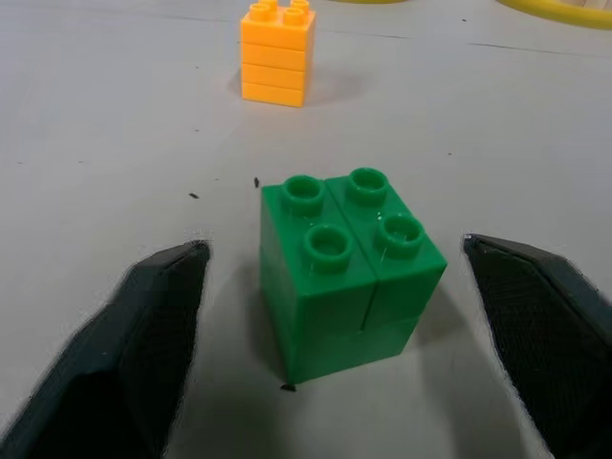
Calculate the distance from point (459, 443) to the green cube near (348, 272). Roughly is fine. 0.05 m.
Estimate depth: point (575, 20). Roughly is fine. 0.33 m.
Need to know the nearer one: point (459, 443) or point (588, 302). Point (588, 302).
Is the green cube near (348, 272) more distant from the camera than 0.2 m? Nope.
